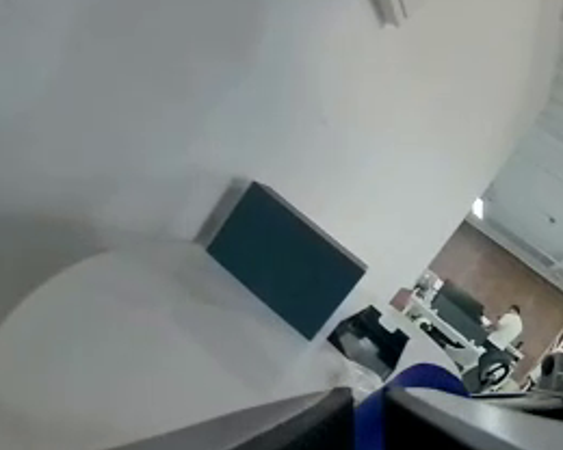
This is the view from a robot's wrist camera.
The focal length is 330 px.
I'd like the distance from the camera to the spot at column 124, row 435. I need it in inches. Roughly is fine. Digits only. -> 8
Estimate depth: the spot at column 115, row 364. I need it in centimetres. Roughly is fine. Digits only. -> 26
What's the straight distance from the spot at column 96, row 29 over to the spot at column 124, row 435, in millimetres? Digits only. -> 373
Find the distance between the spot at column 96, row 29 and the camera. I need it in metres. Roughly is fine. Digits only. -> 0.31
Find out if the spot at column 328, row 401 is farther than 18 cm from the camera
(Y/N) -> N
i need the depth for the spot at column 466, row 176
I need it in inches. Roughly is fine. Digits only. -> 56
